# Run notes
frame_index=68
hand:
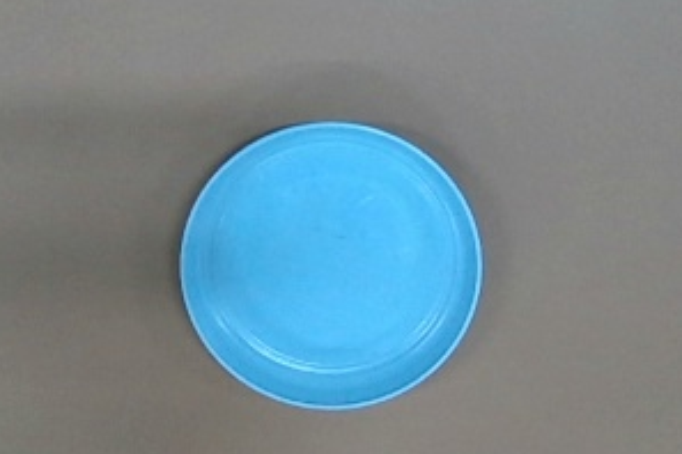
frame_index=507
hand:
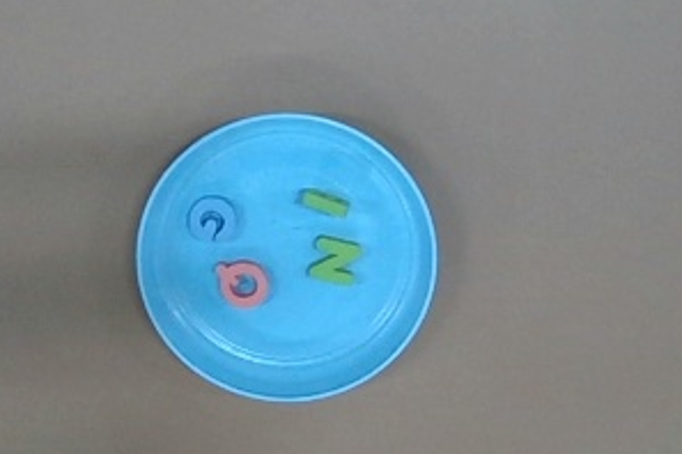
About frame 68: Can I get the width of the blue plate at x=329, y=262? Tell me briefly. About 7.8 in across.
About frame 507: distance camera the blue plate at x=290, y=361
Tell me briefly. 24.2 in.
